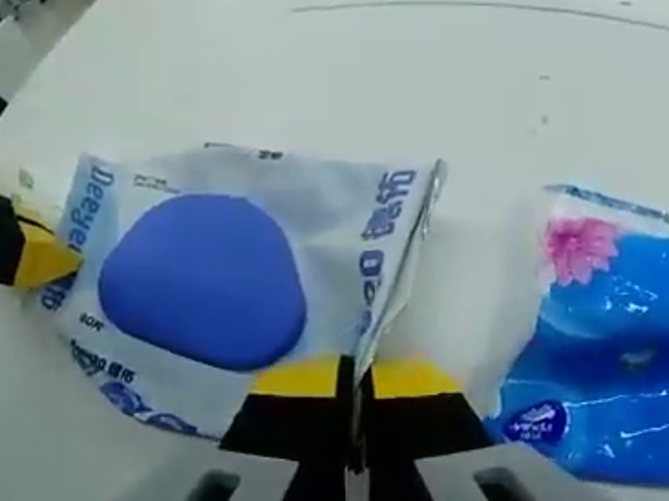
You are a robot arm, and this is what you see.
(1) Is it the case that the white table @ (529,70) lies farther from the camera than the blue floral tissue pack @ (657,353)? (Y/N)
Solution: Y
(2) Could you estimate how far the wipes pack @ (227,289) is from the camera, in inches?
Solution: 6 in
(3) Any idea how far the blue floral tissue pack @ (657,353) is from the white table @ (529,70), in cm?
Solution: 15 cm
